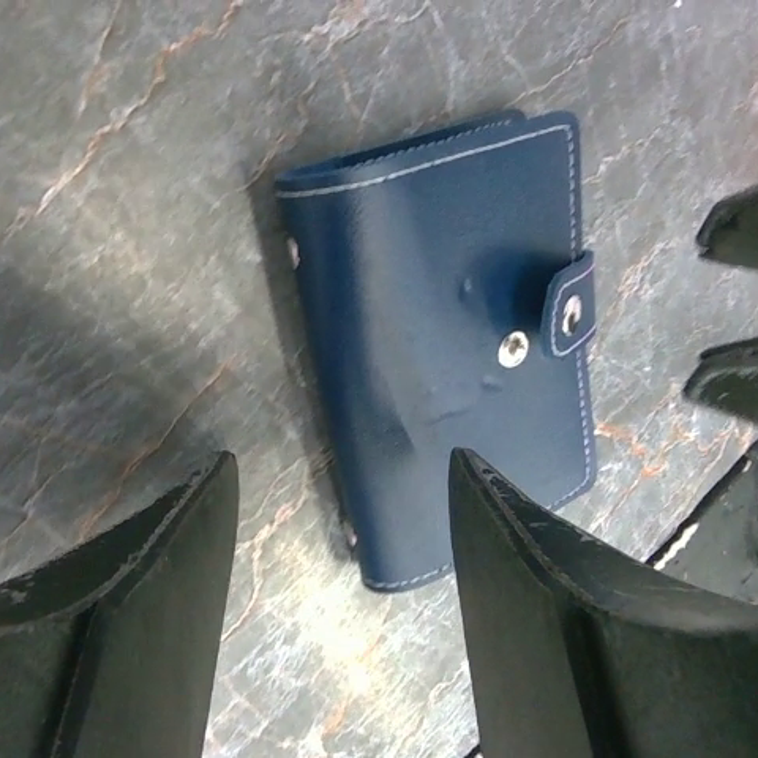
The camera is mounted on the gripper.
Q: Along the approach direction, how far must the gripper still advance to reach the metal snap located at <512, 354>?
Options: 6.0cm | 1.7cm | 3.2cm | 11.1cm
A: 3.2cm
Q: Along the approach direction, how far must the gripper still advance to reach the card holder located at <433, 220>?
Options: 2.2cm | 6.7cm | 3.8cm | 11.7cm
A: 3.8cm
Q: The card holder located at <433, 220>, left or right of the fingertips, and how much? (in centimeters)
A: Right: 2.0cm.
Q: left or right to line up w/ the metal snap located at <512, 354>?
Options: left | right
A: right
